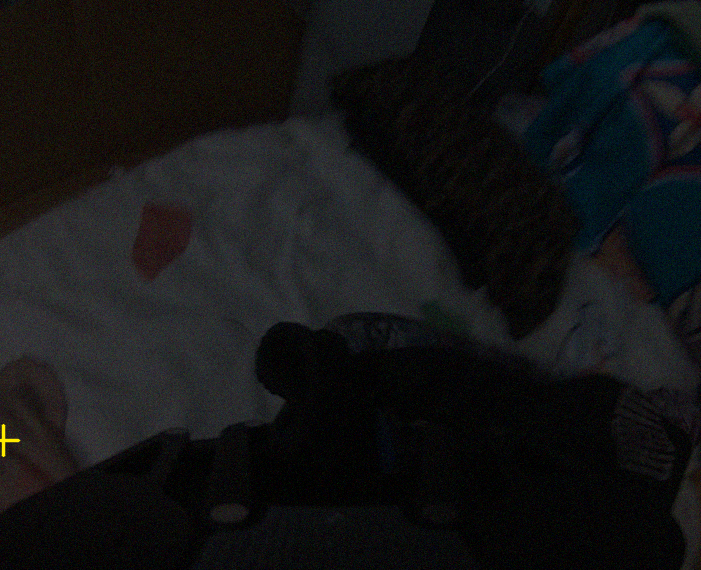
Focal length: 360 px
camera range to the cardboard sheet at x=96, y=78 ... 23.5 cm
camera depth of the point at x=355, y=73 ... 36.3 cm
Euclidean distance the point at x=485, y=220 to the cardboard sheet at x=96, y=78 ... 37.5 cm
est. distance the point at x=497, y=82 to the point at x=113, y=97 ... 75.1 cm
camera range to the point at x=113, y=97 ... 26.2 cm
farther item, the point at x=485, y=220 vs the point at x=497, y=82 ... The point at x=497, y=82
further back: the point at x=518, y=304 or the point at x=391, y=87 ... The point at x=391, y=87
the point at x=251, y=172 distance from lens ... 30.2 cm
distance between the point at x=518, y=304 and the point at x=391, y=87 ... 23.8 cm
